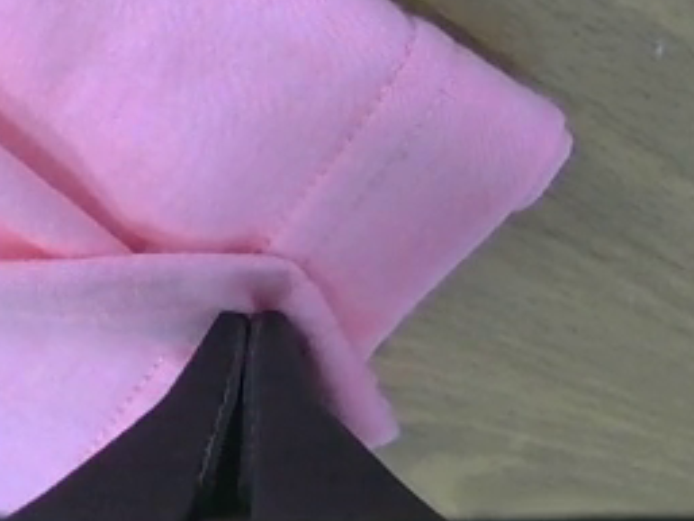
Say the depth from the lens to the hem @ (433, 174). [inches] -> 5.6 in
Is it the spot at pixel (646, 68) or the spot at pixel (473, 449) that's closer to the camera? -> The spot at pixel (646, 68)
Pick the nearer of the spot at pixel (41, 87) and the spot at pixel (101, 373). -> The spot at pixel (41, 87)
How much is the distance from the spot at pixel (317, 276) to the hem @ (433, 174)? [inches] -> 0.9 in
